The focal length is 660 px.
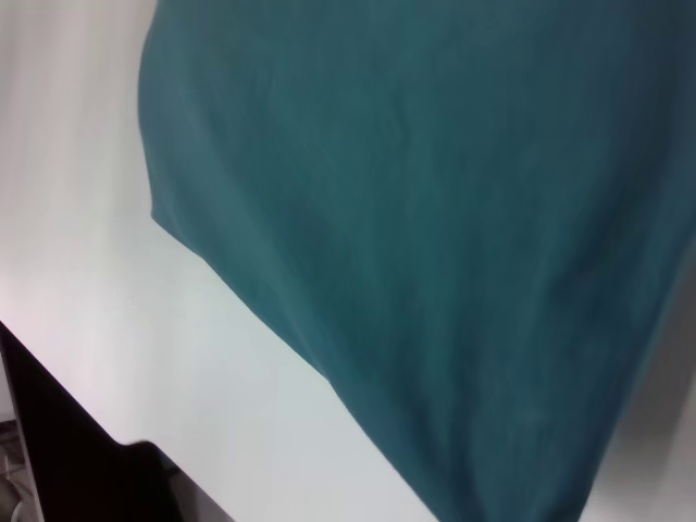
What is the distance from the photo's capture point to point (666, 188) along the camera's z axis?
189mm

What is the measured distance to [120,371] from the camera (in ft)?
1.523

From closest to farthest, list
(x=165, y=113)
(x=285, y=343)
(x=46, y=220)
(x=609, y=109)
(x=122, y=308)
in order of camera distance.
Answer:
1. (x=609, y=109)
2. (x=285, y=343)
3. (x=165, y=113)
4. (x=122, y=308)
5. (x=46, y=220)

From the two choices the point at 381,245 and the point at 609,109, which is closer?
the point at 609,109

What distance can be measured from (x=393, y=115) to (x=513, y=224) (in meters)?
0.073

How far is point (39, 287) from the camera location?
58.4 cm

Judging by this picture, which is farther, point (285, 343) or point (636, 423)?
point (285, 343)

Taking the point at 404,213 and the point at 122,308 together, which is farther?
the point at 122,308

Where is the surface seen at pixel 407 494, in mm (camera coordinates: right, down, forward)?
(21, 93, 266)

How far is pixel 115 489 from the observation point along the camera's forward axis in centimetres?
72.5

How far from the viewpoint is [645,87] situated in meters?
0.191

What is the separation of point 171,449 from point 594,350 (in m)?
0.294

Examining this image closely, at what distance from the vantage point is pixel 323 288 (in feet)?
0.961

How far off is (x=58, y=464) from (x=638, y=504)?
660 mm

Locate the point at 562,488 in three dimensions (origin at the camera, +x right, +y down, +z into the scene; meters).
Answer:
(0.066, 0.072, 0.212)

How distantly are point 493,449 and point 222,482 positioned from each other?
197 millimetres

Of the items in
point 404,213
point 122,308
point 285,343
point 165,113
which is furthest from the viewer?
point 122,308

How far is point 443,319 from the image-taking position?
0.809 ft

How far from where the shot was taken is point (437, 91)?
248 mm

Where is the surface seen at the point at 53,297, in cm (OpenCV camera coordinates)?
(-25.3, 2.8, 55.9)

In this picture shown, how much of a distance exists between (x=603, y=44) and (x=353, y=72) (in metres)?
0.113

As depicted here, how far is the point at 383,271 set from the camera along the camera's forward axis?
27.0 cm

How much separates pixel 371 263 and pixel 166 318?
0.615ft
